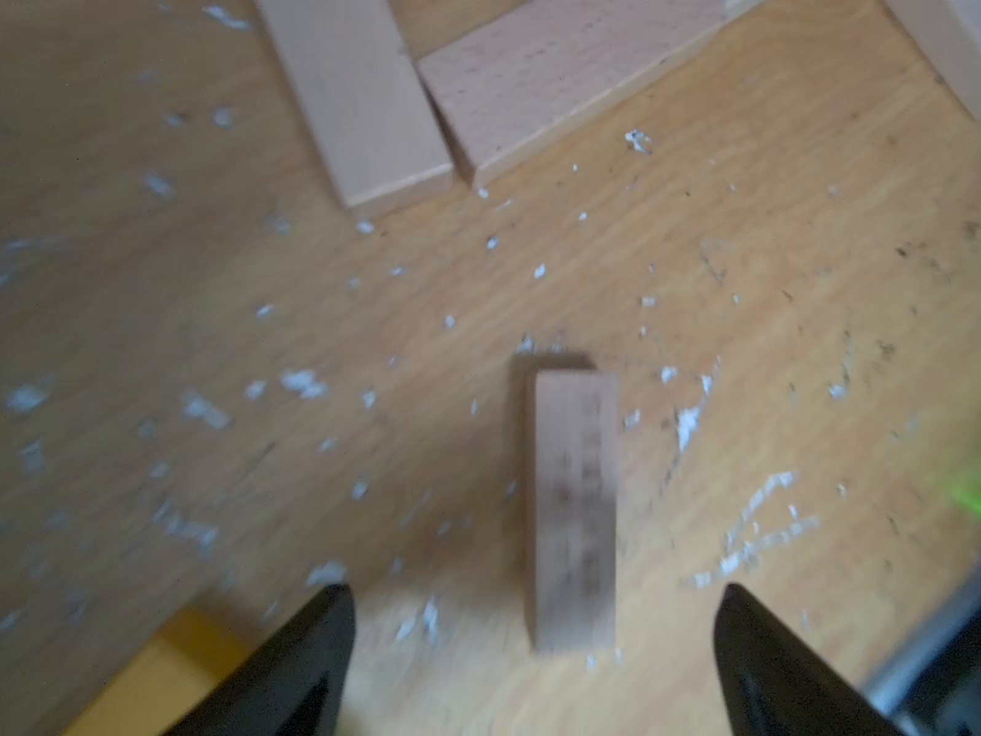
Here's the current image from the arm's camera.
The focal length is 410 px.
[request] In the photo, does the end plank @ (336, 39) appear to the left of the hand? Return a boolean.
[reply] true
[request] wrist camera: gripper needs up or down to point at the end plank @ (336, 39)?
[reply] To line up on the end plank @ (336, 39), the camera view shows the gripper should go up.
